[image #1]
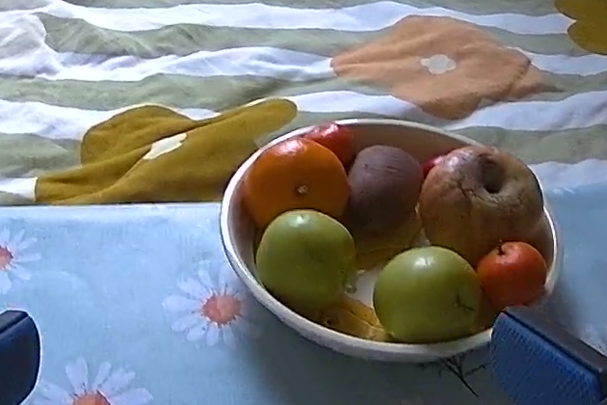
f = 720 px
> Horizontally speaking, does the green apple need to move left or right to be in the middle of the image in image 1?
left
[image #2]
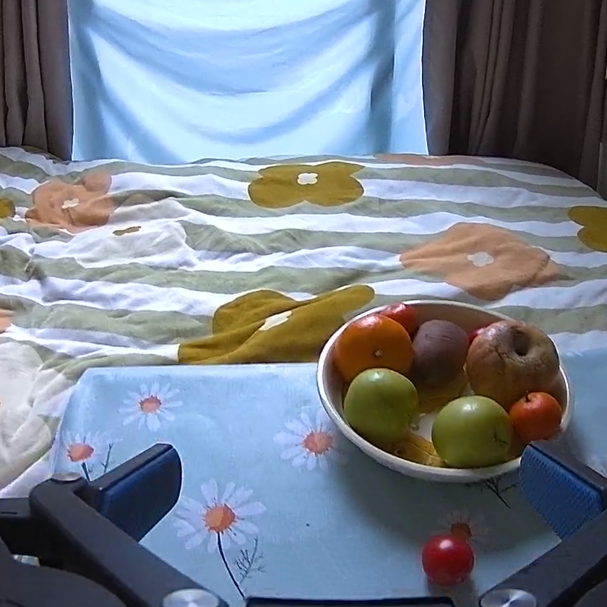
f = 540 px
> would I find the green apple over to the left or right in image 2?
right
